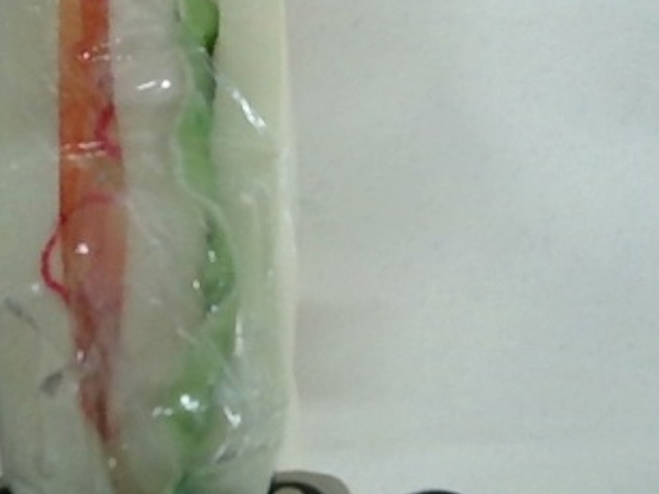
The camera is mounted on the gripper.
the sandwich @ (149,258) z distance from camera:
4.4 inches
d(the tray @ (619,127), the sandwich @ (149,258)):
5.8 inches
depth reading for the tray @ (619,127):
8.5 inches
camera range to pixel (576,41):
8.1 inches
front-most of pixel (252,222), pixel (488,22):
pixel (252,222)
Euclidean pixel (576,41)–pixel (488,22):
0.9 inches
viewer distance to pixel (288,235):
8.3 inches
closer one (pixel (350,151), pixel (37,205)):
pixel (37,205)
